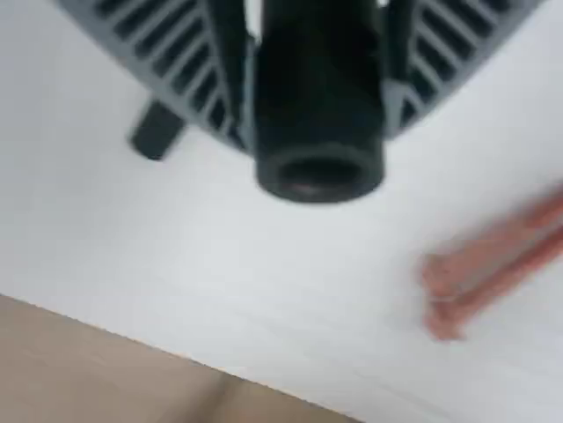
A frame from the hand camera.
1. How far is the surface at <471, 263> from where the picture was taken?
About 12.1 inches
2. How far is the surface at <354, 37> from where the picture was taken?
About 3.3 inches
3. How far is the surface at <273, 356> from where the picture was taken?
About 11.6 inches
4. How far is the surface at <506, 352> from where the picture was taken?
About 10.9 inches
